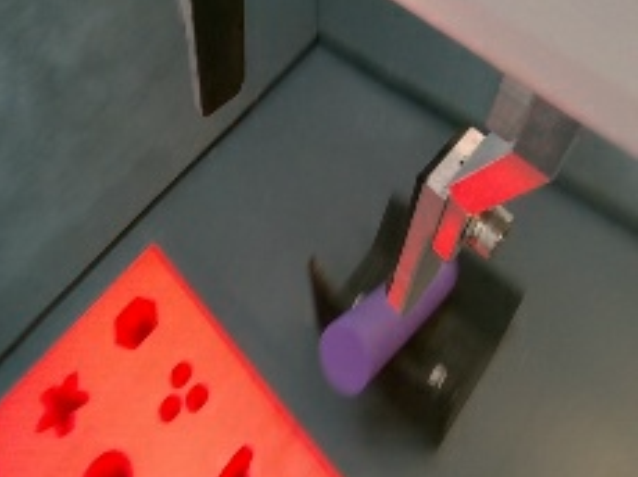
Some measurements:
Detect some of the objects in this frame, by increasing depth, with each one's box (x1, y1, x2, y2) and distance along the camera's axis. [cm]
1. purple cylinder: [319, 261, 458, 397], 23.9 cm
2. black curved holder: [308, 197, 521, 444], 33.5 cm

